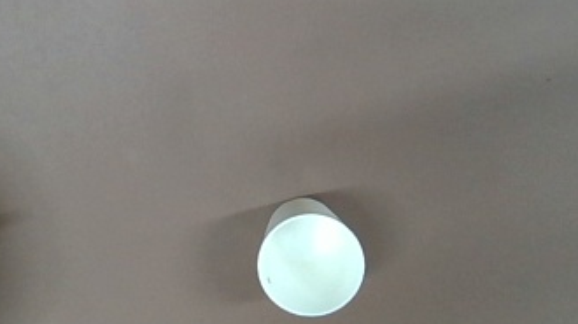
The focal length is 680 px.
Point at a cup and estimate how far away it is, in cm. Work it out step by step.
Position in the image: (310, 256)
Endpoints: (269, 222), (348, 301)
Span in the image = sqrt((348 - 269)**2 + (301 - 222)**2) = 112 px
Real span ~ 8.1 cm
Depth = focal length * real span / span in the image = 680 * 8.1 / 112 = 49.2 cm
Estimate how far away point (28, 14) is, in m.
0.539
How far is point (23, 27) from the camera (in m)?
0.540
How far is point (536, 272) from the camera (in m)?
0.571
